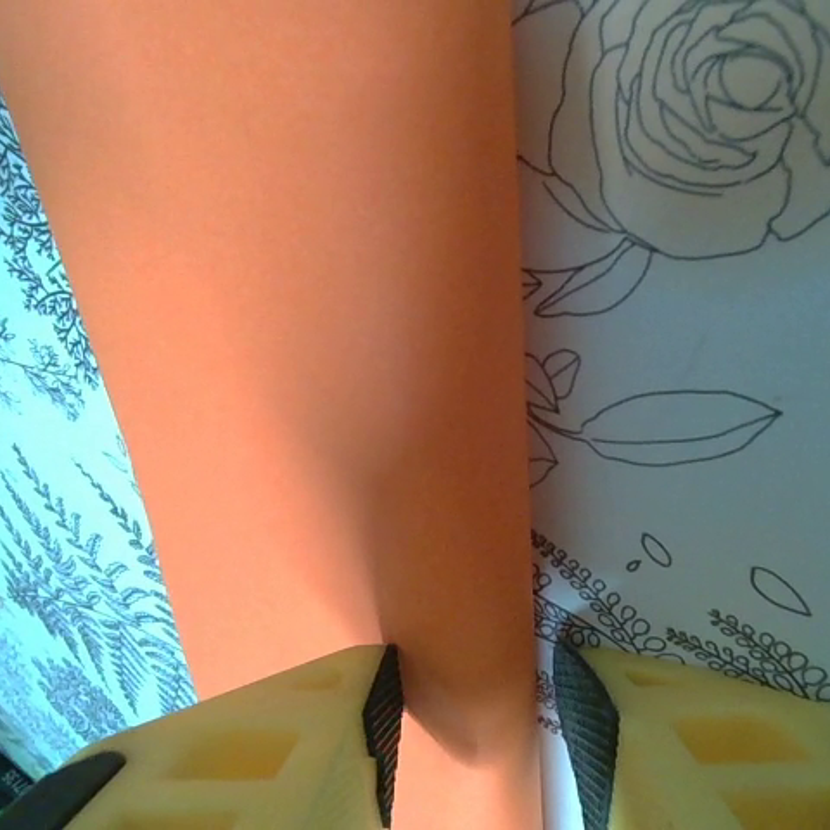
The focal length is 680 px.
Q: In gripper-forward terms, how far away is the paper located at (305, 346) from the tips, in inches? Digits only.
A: 0.4
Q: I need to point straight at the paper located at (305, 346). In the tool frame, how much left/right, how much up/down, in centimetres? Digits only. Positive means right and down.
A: (-2.3, -4.4)
